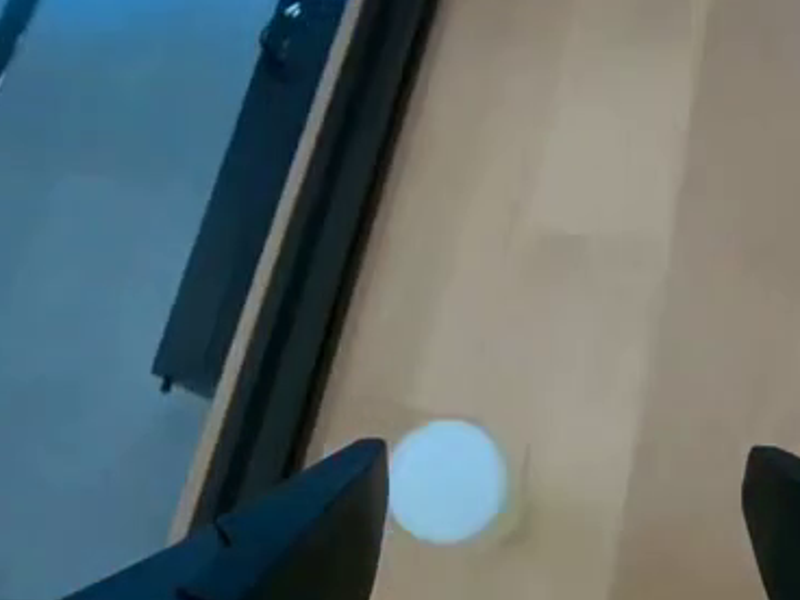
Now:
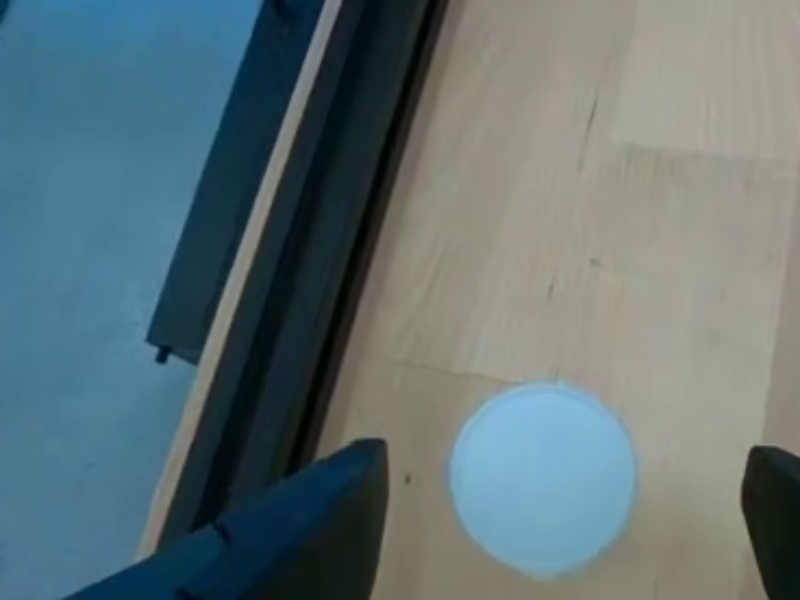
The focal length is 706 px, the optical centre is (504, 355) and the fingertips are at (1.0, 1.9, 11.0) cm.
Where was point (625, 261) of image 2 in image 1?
[536, 322]
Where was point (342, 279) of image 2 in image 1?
[324, 330]
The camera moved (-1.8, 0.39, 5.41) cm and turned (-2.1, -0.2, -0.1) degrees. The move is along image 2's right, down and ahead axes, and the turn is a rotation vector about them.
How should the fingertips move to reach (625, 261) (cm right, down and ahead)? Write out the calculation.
Same point in image 1: (536, 322)
Lens distortion: small
Corrected for the turn = (536, 322) rotated by (2.1, 0.2, 0.1) degrees = (539, 296)
Shift in x = 539 - 625 = -86 px
Pixels from centre = 539 - 504 = 35 px
Depth = (focal length × move right - pixels from centre × move ahead) / shift = (706 × (-1.8) - 35 × 5.41) / (-86) = (-1270.8 - 189.35) / (-86) = -1460.15 / (-86) = 17.0 cm
Right of the camera = (x - centre x) × depth / focal length = (625 - 504) × 17.0 / 706 = 2.9 cm
Down from the camera = (y - centre y) × depth / focal length = (261 - 355) × 17.0 / 706 = -2.3 cm
From the fingertips = (right, down, depth) - fingertips = (2.9, -2.3, 17.0) - (1.0, 1.9, 11.0) = (1.9, -4.2, 6.0) cm
Would the fingertips close on that exact spot? no
